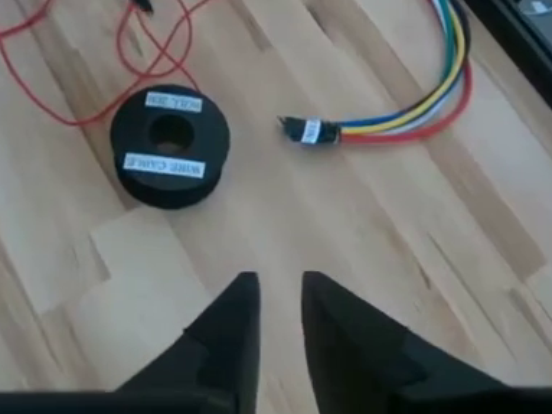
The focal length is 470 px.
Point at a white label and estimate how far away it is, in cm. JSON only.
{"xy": [139, 162], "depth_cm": 26.1}
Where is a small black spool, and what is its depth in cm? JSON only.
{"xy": [167, 134], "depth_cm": 28.1}
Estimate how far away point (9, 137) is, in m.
0.286
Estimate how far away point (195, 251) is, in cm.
28.4
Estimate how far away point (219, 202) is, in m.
0.298
